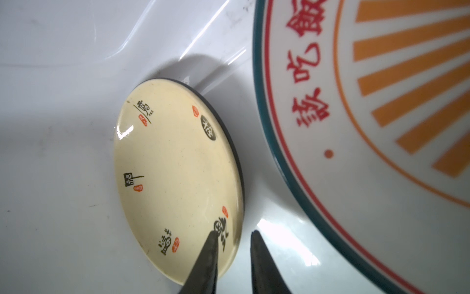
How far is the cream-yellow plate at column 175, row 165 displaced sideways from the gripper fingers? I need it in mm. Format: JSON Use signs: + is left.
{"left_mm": 48}

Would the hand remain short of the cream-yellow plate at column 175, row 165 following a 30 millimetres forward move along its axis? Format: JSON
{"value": true}

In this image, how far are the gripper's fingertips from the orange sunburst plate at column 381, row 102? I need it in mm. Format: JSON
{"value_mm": 91}

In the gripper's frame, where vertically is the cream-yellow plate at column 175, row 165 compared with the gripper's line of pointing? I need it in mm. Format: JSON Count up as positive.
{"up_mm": 9}

